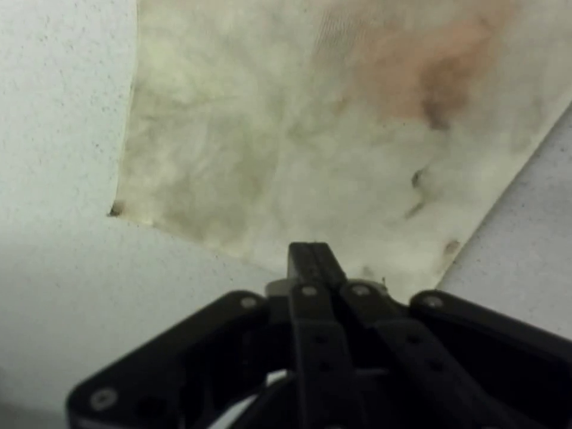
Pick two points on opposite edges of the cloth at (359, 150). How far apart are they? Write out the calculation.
Real size: about 30.4 cm
Edge pixels: (124, 150), (534, 150)
Apparent size = 534 - 124 = 410 px
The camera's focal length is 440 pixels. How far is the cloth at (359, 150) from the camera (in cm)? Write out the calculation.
Depth = focal length * real size / apparent size = 440 * 30.4 / 410 = 32.6 cm
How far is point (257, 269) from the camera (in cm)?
41.1
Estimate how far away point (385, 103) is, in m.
0.302
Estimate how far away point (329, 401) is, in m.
0.077
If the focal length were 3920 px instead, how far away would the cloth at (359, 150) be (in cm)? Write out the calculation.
Depth = focal length * real size / apparent size = 3920 * 30.4 / 410 = 290.7 cm
